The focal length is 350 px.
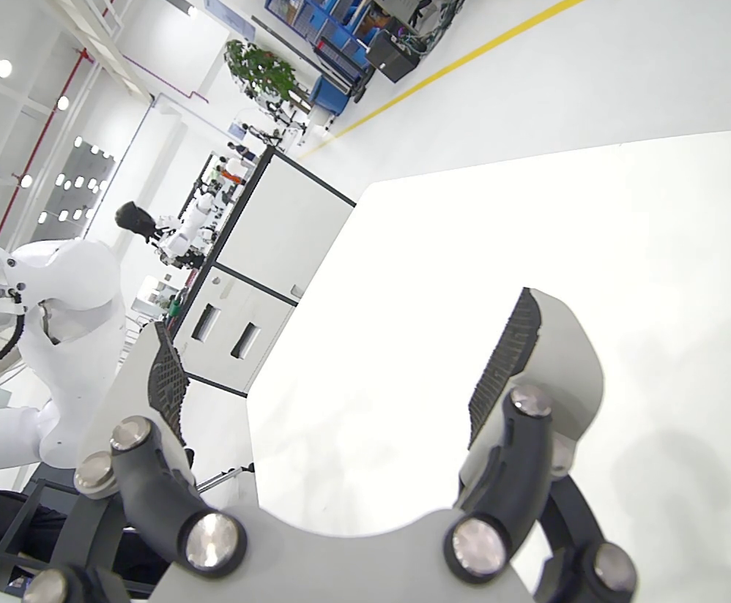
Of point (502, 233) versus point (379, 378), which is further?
point (379, 378)

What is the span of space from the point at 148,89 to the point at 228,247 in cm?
569.5

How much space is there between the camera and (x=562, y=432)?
0.083m

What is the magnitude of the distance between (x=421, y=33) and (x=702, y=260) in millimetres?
3688

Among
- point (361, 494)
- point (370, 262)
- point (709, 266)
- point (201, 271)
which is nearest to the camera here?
point (709, 266)

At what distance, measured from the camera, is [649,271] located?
236 millimetres

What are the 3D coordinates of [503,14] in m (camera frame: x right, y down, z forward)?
(0.878, -1.838, 2.184)

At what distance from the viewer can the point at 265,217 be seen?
0.967 m

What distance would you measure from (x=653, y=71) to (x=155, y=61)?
617.0 cm

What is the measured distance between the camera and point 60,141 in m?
4.741

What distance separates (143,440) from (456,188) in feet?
1.632

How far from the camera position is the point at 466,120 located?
196.2 centimetres

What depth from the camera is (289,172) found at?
3.122 ft

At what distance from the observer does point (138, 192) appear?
5.157 m

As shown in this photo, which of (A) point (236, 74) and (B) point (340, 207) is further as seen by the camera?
(A) point (236, 74)

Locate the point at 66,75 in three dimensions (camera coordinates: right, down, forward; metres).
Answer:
(-4.383, -3.313, 4.717)

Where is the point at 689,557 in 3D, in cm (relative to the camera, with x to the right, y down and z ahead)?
(15.7, 12.4, 15.6)

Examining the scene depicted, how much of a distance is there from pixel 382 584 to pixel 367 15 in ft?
13.669

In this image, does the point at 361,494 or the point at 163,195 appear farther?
the point at 163,195

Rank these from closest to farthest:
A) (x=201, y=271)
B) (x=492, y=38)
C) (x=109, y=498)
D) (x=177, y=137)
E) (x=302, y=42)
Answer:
1. (x=109, y=498)
2. (x=201, y=271)
3. (x=492, y=38)
4. (x=302, y=42)
5. (x=177, y=137)

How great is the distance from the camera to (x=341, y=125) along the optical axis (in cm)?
414.9

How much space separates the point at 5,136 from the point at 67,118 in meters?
0.861

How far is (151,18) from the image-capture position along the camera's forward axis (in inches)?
184.14
